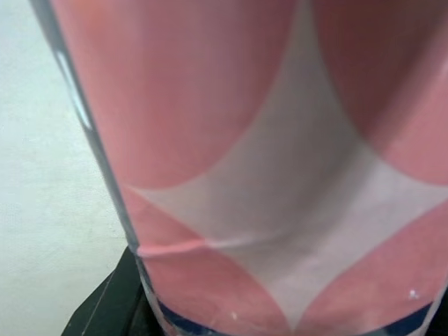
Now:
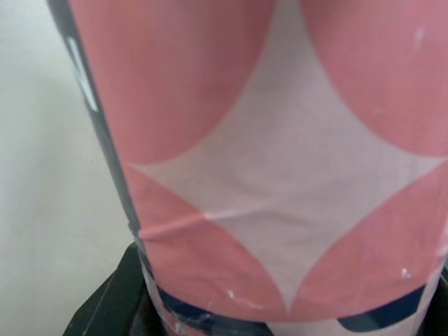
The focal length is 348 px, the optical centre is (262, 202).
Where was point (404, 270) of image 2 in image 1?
moved
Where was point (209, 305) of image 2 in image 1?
moved
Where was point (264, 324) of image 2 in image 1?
moved
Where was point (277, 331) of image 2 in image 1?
moved
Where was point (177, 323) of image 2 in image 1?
on the gripper
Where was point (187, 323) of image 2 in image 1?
on the gripper
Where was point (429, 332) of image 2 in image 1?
on the gripper
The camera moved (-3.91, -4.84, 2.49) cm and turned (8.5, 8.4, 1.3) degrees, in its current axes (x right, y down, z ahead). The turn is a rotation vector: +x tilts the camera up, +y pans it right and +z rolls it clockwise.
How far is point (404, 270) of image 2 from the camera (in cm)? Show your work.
In image 1: it moved, so can't triangulate
Estimated depth ≈ 5.4 cm
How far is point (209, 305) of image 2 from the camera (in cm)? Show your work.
In image 1: it moved, so can't triangulate
Estimated depth ≈ 5.5 cm
